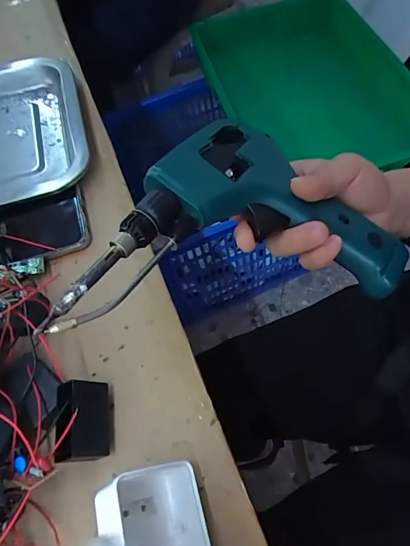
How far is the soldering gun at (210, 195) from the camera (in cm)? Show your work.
Edge pixels: (49, 310), (403, 272)
True span ≈ 23.8 cm
Span in the image = √((403 − 49)² + (310 − 272)²) = 356 px
Focal length ≈ 390 px
Depth = focal length × true span ÷ span in the image = 390 × 23.8 ÷ 356 = 26.1 cm
